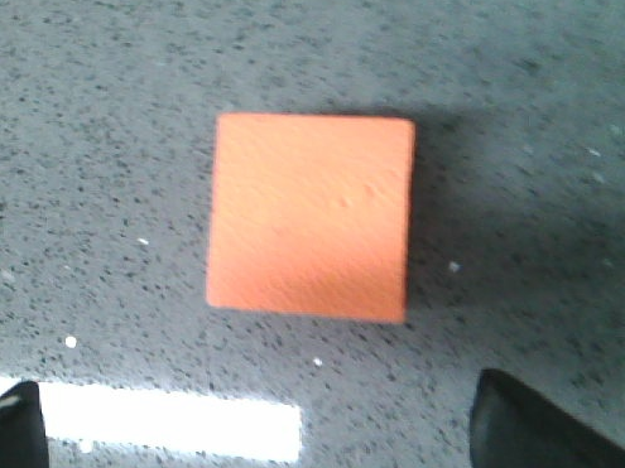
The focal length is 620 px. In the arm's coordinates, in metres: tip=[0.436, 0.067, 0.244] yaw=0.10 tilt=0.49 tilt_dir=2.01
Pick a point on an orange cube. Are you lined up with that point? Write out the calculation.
Orange cube: pixel (309, 213)
Going straight down, the gripper lands at: (328, 364)
Offset right in the picture: about 0.000 m
Offset up in the picture: about 0.050 m
Picture right, in the arm's axes = (cos(yaw), sin(yaw)) = (cos(0.10), sin(0.10)) = (0.995, 0.100)
Picture up, in the arm's axes = (-sin(yaw), cos(yaw)) = (-0.100, 0.995)
Move = offset right * picture right + offset up * picture up = 0.000 * (0.995, 0.100) + 0.050 * (-0.100, 0.995) = (-0.005, 0.050) m
Target = tip + move = (0.436, 0.067) + (-0.005, 0.050) = (0.431, 0.117) m
Distance to move = sqrt((-0.005)^2 + 0.050^2) = 0.050 m
Lined up (within 0.02 m)? 0.050 >= 0.02, so no
